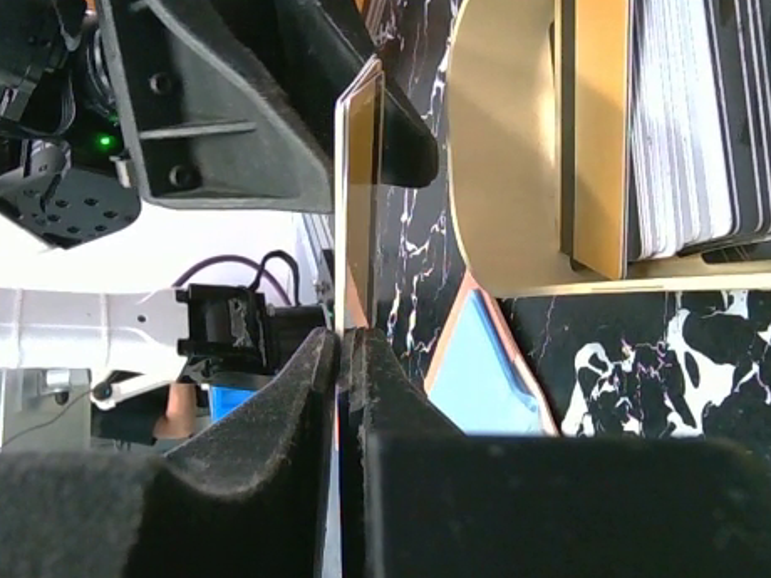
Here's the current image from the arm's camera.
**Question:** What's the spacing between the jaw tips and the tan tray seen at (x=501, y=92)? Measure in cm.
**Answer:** 12.4 centimetres

